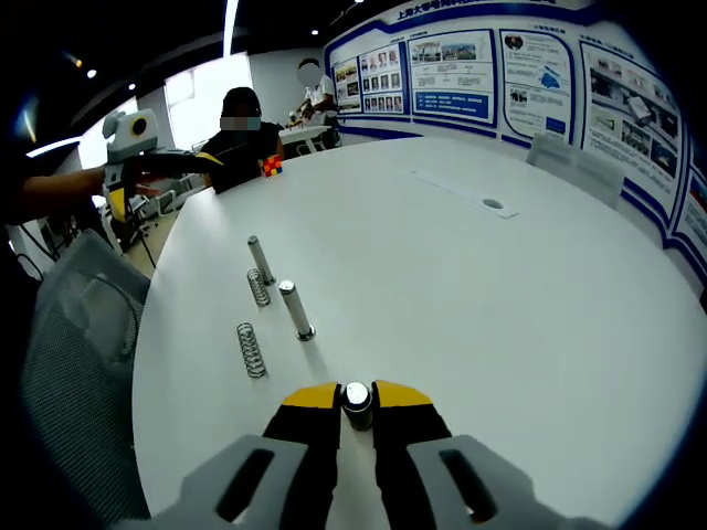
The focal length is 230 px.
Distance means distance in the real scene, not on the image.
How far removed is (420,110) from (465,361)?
9.625 feet

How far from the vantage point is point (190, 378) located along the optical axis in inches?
6.14

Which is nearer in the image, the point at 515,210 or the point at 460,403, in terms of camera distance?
the point at 460,403

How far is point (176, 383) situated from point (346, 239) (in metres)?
0.261

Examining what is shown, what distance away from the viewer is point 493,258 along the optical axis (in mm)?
247

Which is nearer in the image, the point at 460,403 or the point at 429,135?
the point at 460,403

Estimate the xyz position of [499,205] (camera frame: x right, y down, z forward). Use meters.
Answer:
(0.261, -0.124, 0.358)

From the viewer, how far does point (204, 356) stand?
0.175 m

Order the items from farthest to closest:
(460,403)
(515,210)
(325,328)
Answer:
1. (515,210)
2. (325,328)
3. (460,403)

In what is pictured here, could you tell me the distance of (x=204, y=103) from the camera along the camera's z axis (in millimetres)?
2665

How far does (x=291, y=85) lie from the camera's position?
3.271 meters

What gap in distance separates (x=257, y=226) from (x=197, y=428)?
31.4cm

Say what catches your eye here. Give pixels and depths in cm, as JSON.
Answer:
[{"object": "end pin", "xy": [356, 394], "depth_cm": 10.7}]

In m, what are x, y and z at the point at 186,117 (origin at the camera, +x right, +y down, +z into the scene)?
(-3.104, -2.824, 2.623)

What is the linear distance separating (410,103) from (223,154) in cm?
269.1

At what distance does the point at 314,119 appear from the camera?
7.385 feet

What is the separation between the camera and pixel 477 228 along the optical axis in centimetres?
30.2

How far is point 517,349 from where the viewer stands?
0.511 feet
